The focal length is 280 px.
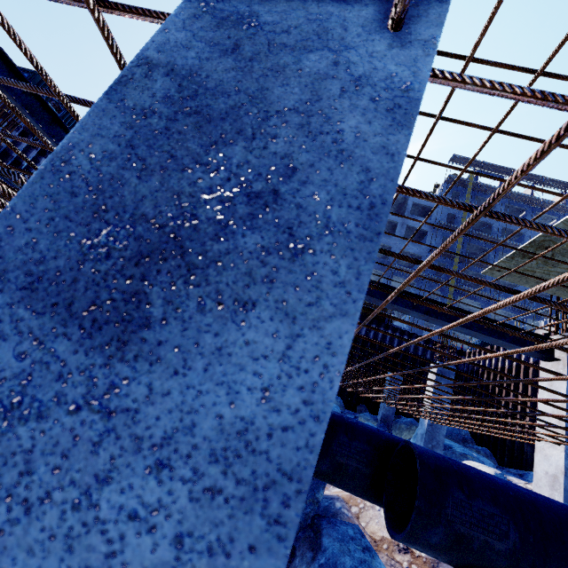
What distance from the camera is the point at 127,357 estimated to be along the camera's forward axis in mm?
384

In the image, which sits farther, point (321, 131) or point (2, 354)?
point (321, 131)

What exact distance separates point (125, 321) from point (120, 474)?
0.61 feet

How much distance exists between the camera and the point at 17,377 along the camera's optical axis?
377 millimetres

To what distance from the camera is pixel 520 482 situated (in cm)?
925

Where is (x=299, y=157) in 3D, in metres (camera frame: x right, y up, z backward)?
(0.03, 0.22, -0.50)

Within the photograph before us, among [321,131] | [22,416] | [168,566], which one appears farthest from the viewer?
[321,131]

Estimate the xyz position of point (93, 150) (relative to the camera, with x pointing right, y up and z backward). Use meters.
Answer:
(-0.35, 0.24, -0.52)

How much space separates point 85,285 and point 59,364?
0.11m

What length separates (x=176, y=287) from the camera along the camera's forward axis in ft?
1.37

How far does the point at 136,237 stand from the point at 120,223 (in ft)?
0.13

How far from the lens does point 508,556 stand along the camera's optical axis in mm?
1854

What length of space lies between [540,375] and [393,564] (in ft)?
15.0

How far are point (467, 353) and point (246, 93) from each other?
804 inches

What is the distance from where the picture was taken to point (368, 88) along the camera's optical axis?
560 mm

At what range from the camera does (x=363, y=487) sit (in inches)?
108

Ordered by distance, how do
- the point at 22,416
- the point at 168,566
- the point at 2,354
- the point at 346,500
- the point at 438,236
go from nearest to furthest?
the point at 168,566
the point at 22,416
the point at 2,354
the point at 346,500
the point at 438,236

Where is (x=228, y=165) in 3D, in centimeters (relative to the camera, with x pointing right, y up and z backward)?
(-10, 21, -50)

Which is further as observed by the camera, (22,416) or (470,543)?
(470,543)

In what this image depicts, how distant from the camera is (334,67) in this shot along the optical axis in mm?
585

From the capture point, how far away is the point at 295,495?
0.32 m

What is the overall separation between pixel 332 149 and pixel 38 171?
1.72 feet

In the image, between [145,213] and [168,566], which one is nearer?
[168,566]
